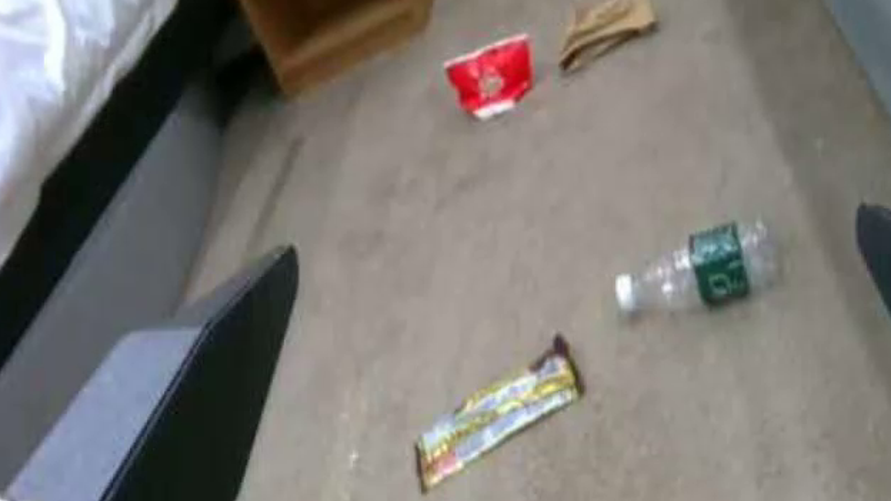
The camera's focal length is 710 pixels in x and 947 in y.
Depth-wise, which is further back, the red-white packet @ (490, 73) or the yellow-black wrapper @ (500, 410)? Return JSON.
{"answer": "red-white packet"}
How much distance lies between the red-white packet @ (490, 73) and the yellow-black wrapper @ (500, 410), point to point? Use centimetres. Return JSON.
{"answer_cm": 59.4}
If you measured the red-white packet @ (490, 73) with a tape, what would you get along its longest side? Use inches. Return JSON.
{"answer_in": 6.0}
